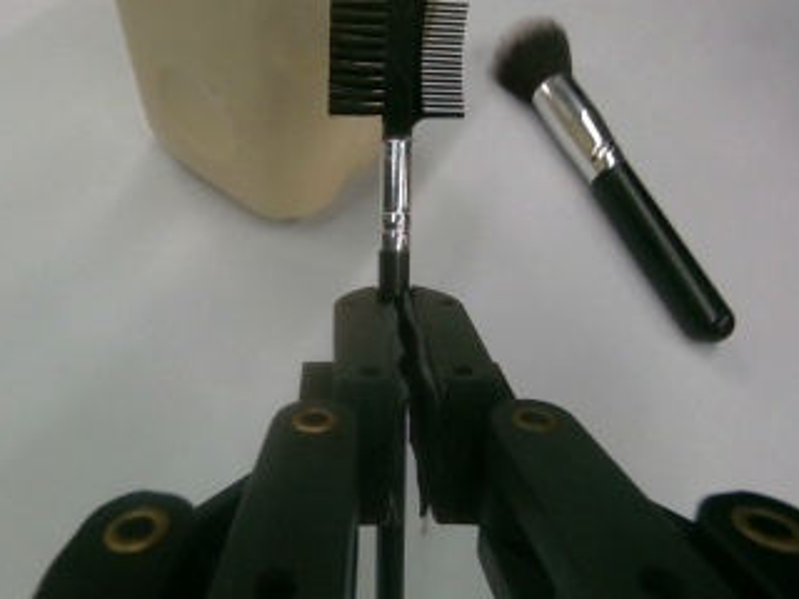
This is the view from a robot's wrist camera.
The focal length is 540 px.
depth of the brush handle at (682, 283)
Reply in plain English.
In camera coordinates, the brush handle at (682, 283) has a depth of 20.4 centimetres.

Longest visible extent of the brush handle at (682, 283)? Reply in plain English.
End to end, the brush handle at (682, 283) spans about 7.8 centimetres.

